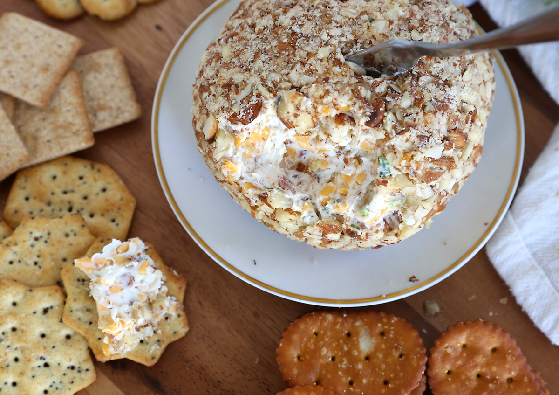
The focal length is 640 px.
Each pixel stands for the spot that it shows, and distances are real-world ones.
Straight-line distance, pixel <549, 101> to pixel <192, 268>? 7in
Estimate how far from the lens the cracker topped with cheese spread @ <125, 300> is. 10in
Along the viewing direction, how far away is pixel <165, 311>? 10in
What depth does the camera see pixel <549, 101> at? 11in
